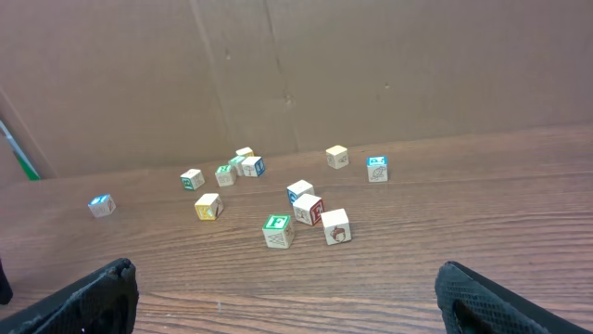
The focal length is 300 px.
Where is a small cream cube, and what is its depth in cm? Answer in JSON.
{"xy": [336, 224], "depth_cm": 36.3}
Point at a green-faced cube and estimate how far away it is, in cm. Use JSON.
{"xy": [279, 231], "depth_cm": 37.6}
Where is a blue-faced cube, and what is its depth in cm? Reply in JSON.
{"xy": [102, 205], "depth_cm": 56.4}
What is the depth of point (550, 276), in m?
0.276
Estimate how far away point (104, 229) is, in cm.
52.6
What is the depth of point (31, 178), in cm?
95.6
